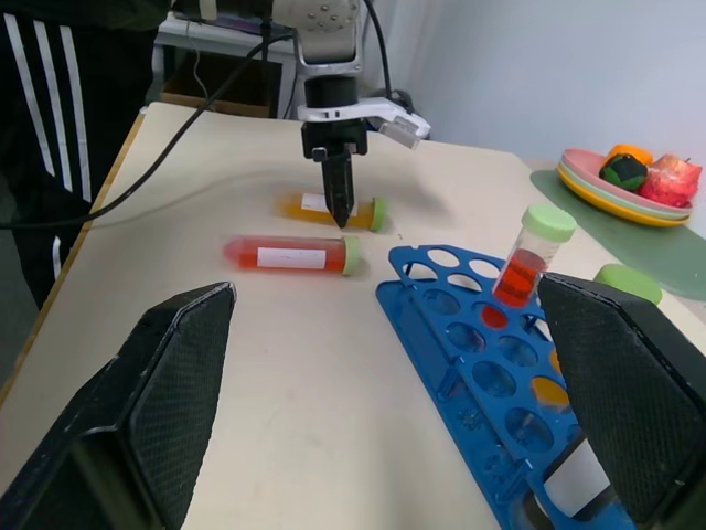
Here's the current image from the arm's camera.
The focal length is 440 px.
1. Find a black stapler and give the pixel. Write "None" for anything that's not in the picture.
None
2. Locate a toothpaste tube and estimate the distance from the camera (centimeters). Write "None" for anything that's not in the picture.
None
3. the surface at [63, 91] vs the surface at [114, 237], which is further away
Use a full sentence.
As for the surface at [63, 91] and the surface at [114, 237], the farther away is the surface at [63, 91].
